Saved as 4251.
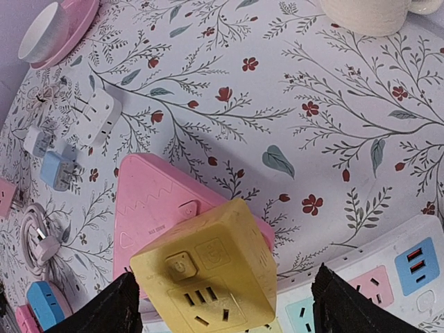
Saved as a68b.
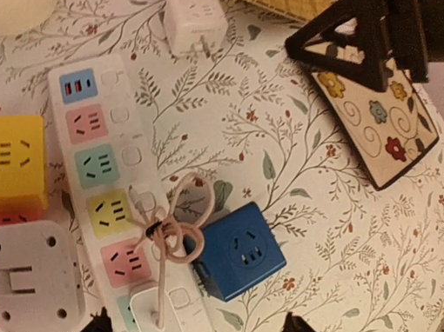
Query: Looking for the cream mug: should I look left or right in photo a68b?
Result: Left
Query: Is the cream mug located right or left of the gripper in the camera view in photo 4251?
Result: Right
